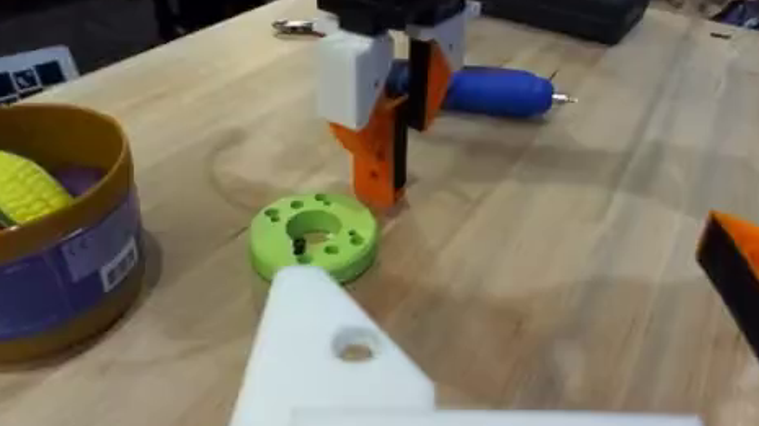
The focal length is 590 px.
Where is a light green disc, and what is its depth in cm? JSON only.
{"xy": [315, 229], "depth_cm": 43.3}
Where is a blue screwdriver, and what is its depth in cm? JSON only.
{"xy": [505, 93], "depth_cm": 57.5}
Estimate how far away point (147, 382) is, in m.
0.329
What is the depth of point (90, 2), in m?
3.340
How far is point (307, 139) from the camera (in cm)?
54.8
